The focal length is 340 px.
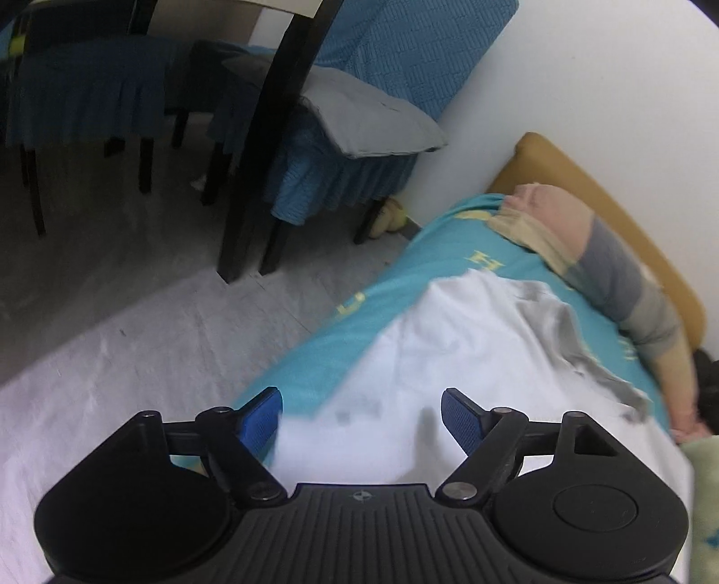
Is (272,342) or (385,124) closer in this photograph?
(385,124)

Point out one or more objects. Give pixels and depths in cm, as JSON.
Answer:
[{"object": "dark table leg", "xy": [265, 148], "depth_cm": 50.5}, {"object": "blue-covered chair", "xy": [316, 175], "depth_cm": 59.2}]

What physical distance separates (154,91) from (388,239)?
33.48 inches

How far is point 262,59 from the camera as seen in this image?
18.94 inches

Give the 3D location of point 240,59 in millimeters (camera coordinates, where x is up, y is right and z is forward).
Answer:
(512, -245, 495)

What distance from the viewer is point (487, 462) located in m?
0.07

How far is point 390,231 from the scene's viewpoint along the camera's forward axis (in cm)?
112.8

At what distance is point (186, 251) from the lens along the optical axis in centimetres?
71.2

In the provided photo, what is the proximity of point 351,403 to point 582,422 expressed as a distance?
12.9cm

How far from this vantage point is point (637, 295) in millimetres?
468

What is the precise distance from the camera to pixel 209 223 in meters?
0.80

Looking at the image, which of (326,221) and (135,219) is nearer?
(135,219)

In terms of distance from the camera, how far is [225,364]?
1.973 feet

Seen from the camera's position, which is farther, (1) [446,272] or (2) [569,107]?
(2) [569,107]

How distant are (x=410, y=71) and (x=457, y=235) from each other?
0.58 metres

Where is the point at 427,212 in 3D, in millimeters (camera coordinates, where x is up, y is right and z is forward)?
(340, 216, 1075)

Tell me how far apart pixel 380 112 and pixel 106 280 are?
669mm

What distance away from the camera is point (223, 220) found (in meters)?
0.83
